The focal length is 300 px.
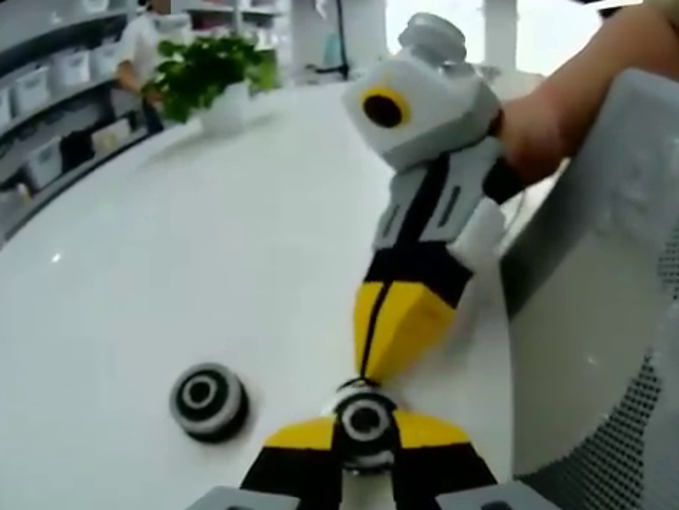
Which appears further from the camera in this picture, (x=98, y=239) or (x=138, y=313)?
(x=98, y=239)

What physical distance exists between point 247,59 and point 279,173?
44.3 centimetres

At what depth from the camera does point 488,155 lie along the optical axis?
0.136m

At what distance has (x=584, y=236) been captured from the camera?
0.164m

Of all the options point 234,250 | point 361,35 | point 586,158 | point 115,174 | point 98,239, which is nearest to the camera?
point 586,158

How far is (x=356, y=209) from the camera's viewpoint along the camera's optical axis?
0.305 metres

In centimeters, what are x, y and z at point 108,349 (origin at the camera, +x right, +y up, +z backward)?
(-18.5, -7.0, -18.3)

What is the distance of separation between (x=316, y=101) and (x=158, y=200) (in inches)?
29.33

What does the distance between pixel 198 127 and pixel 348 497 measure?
3.657 feet

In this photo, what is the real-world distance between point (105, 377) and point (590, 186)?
374mm

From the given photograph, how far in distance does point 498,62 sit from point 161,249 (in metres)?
5.560

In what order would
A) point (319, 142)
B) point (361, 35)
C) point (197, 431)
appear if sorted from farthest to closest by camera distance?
1. point (361, 35)
2. point (319, 142)
3. point (197, 431)

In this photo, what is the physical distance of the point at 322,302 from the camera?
206 mm

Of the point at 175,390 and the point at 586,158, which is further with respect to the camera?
the point at 586,158

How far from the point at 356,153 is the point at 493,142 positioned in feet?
1.089

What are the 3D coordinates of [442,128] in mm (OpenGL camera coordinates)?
(51, 65, -140)

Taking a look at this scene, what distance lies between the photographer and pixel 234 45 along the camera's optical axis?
59.1 cm

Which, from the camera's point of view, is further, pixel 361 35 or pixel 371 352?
pixel 361 35

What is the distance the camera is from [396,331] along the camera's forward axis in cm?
13.4

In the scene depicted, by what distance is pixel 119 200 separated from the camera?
45.9cm

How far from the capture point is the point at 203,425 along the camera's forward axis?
12.0 centimetres

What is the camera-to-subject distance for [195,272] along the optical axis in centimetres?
24.9

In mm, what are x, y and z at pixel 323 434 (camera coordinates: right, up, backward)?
(-6, -60, -89)
